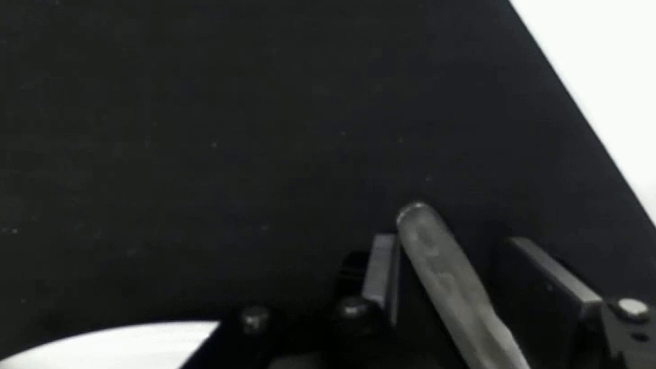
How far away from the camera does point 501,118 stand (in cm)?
16.5

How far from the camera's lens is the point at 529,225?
175 mm

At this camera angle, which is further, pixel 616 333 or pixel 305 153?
pixel 305 153

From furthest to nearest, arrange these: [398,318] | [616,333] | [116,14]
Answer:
[398,318]
[116,14]
[616,333]

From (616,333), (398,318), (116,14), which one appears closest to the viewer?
(616,333)

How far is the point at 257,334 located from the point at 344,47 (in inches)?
2.99

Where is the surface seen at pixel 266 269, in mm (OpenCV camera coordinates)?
(-17, 23, 180)

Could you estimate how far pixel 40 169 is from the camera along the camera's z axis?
6.73 inches

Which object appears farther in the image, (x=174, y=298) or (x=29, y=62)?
(x=174, y=298)

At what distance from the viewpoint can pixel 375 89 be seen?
163 millimetres

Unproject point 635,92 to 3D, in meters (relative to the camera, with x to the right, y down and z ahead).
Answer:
(0.076, -0.023, 0.163)

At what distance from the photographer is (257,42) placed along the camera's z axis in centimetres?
15.9

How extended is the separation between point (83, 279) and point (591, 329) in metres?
0.13

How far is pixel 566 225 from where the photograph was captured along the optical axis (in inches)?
6.89

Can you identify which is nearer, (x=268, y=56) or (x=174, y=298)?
(x=268, y=56)

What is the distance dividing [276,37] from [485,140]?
5.8 cm

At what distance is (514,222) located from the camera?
17.5cm

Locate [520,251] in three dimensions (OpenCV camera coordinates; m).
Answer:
(0.049, 0.017, 0.168)

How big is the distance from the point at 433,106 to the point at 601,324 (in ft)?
0.21

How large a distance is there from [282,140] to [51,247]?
6.9 centimetres

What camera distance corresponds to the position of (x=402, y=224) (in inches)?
6.84

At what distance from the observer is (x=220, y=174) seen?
0.561 feet

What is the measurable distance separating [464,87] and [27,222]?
119mm
